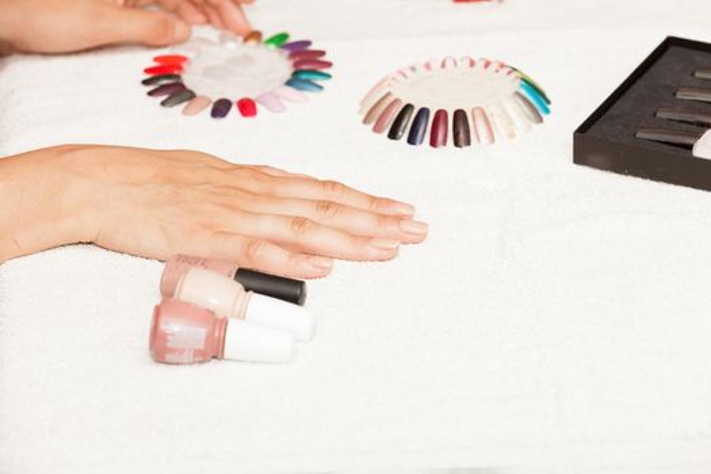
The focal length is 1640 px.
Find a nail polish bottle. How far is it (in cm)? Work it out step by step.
Position in the image: (211, 337)
Opposite edges: (151, 328), (293, 348)
Size in the image = √((293 − 151)² + (348 − 328)²) = 143 px
Physical size ≈ 6.9 cm
Depth = focal length × physical size ÷ size in the image = 1640 × 6.9 ÷ 143 = 79.1 cm
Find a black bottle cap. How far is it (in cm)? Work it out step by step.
Position in the image: (272, 286)
Opposite edges: (234, 275), (305, 295)
Size in the image = √((305 − 234)² + (295 − 275)²) = 74 px
Physical size ≈ 3.7 cm
Depth = focal length × physical size ÷ size in the image = 1640 × 3.7 ÷ 74 = 82.0 cm
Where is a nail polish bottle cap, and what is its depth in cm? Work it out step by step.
Position in the image: (257, 343)
Opposite edges: (225, 337), (294, 350)
Size in the image = √((294 − 225)² + (350 − 337)²) = 70 px
Physical size ≈ 3.4 cm
Depth = focal length × physical size ÷ size in the image = 1640 × 3.4 ÷ 70 = 79.7 cm
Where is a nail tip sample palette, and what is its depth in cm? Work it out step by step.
Position in the image: (237, 75)
Opposite edges: (141, 81), (331, 67)
Size in the image = √((331 − 141)² + (81 − 67)²) = 191 px
Physical size ≈ 12.1 cm
Depth = focal length × physical size ÷ size in the image = 1640 × 12.1 ÷ 191 = 103.9 cm
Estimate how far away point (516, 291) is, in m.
0.821
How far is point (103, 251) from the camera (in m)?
0.878
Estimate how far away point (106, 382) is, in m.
0.786
